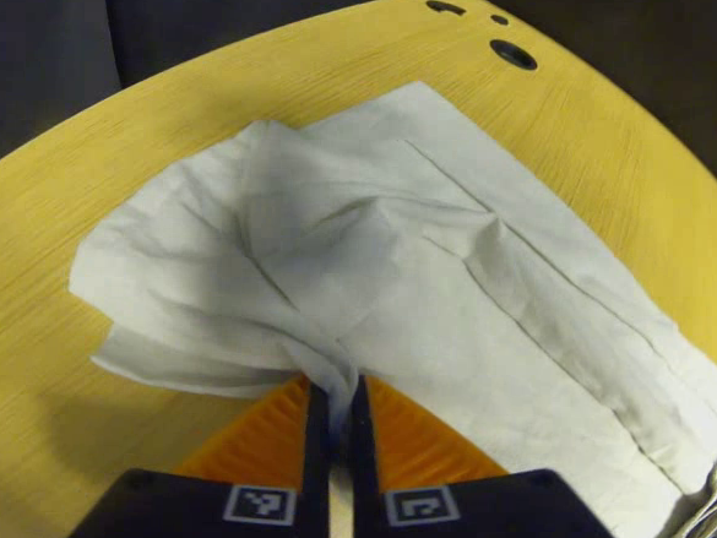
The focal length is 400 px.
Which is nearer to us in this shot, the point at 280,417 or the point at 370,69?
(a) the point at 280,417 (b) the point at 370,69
a
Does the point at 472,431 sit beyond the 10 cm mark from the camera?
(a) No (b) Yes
b
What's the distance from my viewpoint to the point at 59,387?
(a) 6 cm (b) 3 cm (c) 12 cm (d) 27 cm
c
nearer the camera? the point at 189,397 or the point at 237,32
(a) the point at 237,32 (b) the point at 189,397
b
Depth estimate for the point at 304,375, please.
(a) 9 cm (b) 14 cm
b
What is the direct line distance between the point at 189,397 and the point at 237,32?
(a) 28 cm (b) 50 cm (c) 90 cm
b
